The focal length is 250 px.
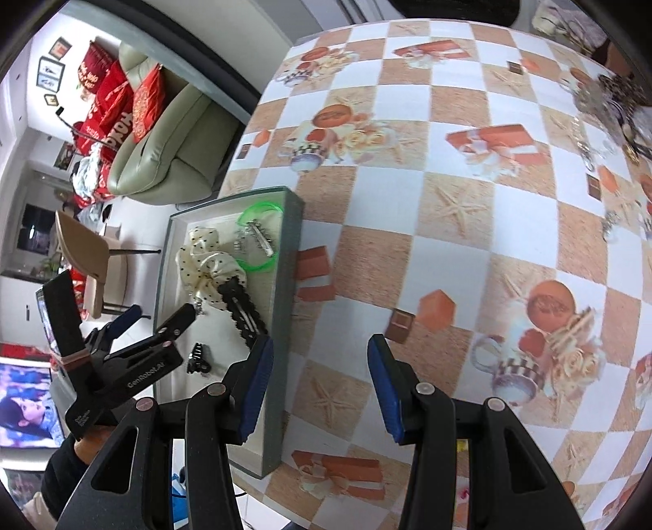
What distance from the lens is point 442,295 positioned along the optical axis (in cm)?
18.2

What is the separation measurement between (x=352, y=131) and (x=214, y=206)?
185 millimetres

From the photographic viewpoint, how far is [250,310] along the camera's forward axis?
23.7cm

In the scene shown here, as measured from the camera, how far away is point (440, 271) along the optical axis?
0.610 ft

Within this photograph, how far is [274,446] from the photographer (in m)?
0.196

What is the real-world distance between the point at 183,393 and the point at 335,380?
237 millimetres

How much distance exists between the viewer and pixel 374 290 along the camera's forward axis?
20.6cm

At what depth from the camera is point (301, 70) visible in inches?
12.30

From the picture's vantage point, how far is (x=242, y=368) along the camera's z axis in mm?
88

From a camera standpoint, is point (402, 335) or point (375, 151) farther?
point (375, 151)

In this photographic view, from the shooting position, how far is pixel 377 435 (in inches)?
6.94

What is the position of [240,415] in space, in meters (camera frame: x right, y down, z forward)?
(-0.027, 0.047, 0.066)

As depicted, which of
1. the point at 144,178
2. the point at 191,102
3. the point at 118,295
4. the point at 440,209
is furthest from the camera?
the point at 118,295

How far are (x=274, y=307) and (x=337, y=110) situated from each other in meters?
0.238

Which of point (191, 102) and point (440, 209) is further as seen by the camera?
point (191, 102)

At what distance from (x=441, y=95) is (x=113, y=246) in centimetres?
233.2

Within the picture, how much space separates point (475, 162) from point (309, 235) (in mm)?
176

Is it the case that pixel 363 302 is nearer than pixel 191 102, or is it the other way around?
pixel 363 302

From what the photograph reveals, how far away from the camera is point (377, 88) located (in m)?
0.246

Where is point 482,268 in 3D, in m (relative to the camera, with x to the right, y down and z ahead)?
(0.123, 0.001, 0.171)

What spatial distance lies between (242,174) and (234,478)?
40.3 cm

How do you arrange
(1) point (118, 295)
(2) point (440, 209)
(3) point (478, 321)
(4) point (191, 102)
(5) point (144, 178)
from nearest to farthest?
1. (3) point (478, 321)
2. (2) point (440, 209)
3. (4) point (191, 102)
4. (5) point (144, 178)
5. (1) point (118, 295)

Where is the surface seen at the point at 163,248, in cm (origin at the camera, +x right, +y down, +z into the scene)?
(-23.1, -2.6, 30.5)
